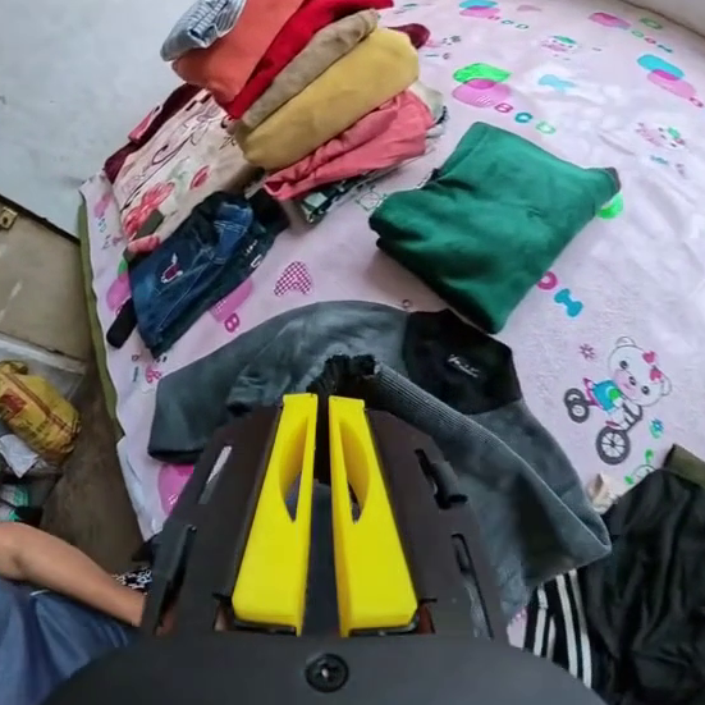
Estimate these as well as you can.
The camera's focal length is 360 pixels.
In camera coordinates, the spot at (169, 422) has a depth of 70.6 centimeters.
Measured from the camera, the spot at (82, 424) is 211.7 centimeters away.
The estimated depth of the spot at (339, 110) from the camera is 64.1 centimeters.
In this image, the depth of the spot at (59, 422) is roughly 194.4 centimeters.
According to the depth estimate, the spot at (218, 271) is 78.3 centimeters from the camera.
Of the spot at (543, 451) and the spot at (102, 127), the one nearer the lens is the spot at (543, 451).
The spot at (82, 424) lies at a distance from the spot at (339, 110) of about 263.8 centimeters.
